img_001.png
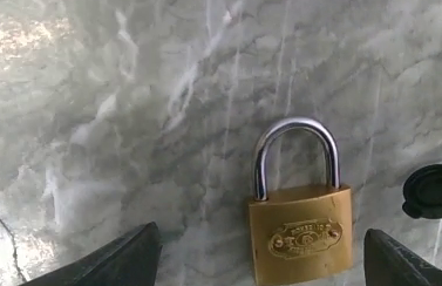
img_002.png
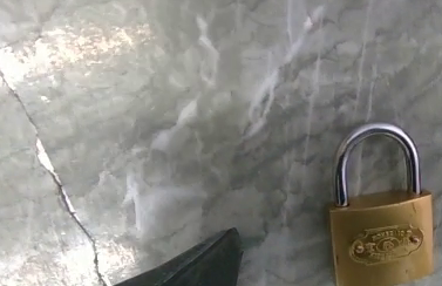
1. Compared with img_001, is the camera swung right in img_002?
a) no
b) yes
a
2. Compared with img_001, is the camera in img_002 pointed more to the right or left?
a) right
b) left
b
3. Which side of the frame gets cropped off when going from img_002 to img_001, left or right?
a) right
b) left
b
